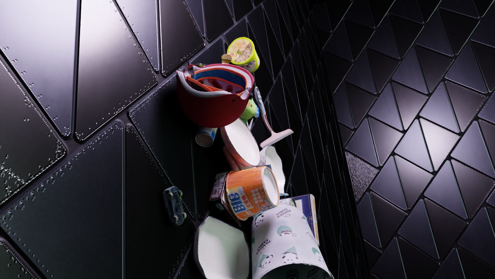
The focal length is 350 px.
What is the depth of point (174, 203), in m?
0.811
